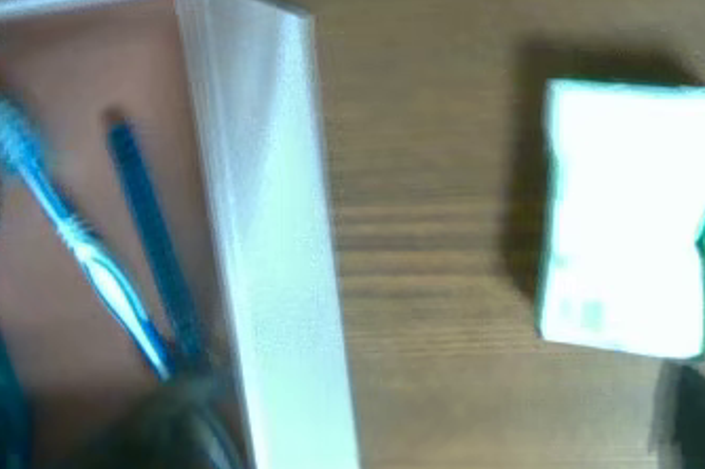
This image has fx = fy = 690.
approach-axis distance from the gripper tips to the toothbrush seen at <5, 138>: 173 mm
lateral correction for the toothbrush seen at <5, 138>: Left
